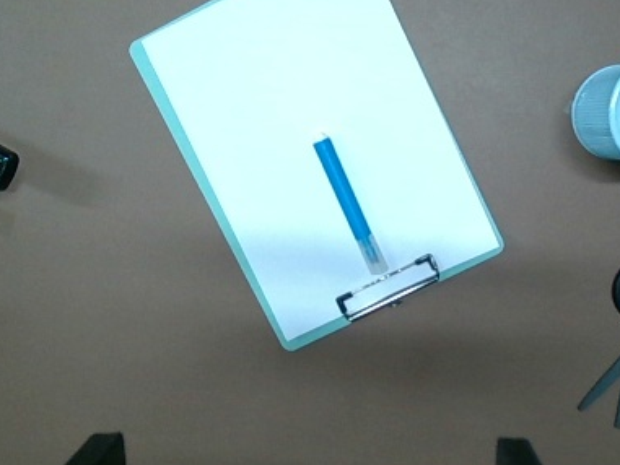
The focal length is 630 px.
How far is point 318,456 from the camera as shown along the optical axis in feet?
1.955

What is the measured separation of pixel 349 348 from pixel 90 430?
26.1 cm

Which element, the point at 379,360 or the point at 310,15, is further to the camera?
the point at 379,360

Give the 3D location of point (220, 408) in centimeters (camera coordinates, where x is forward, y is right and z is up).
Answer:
(60.0, -8.3, -16.6)

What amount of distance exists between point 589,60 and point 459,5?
4.79 inches

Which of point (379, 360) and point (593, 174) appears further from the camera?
point (379, 360)

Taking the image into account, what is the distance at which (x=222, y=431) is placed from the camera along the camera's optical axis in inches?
23.74

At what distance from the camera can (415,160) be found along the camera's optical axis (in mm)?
547

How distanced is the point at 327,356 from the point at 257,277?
0.098 m

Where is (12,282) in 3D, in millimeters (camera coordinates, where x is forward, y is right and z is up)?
(606, -276, -46)

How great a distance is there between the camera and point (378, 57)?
0.539m

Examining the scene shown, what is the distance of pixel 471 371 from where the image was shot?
1.865 ft

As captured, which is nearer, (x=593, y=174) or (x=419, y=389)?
(x=593, y=174)

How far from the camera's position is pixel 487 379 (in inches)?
22.34

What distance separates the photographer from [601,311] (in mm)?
547

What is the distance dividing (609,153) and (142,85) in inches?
15.83

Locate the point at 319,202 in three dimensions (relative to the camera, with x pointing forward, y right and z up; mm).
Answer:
(561, 9, 27)

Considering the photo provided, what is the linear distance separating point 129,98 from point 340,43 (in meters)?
0.194

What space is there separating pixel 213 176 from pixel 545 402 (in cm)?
36.5

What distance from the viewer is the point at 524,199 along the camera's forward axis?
54.2 centimetres

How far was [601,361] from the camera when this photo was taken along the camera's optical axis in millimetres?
553
